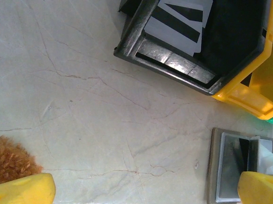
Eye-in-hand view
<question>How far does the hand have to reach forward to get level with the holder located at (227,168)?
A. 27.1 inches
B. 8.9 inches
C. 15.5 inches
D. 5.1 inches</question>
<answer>D</answer>
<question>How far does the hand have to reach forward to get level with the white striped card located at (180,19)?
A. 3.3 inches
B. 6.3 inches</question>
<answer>B</answer>
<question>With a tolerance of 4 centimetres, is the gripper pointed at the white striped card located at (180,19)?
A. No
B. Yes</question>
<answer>A</answer>
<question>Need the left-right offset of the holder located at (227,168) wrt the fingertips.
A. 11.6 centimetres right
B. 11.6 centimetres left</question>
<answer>A</answer>
